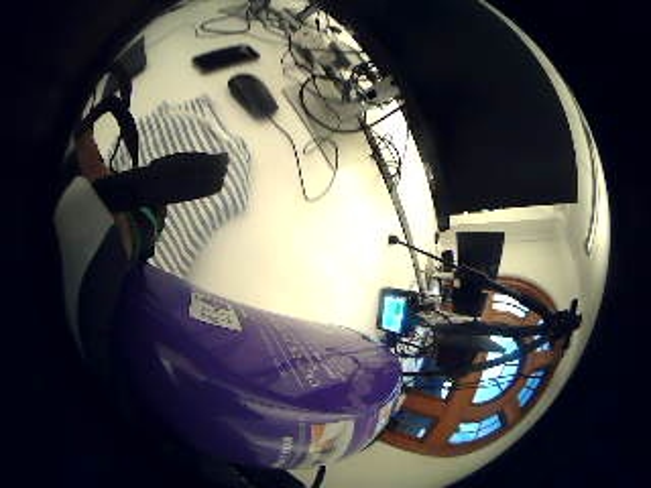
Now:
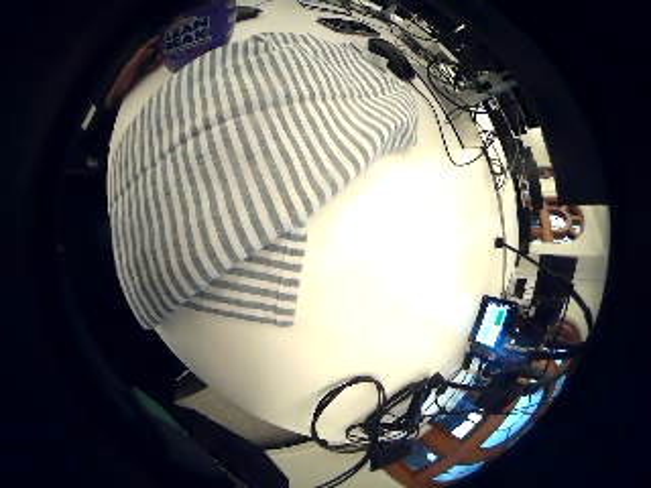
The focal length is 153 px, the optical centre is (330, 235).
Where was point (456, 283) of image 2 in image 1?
[330, 301]
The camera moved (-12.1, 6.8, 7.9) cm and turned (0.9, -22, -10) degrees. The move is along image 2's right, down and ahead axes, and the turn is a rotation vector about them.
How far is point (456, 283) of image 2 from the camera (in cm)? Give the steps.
Same point in image 1: (330, 301)
Lens distortion: too large to triangulate
Estimated depth: about 20.2 cm
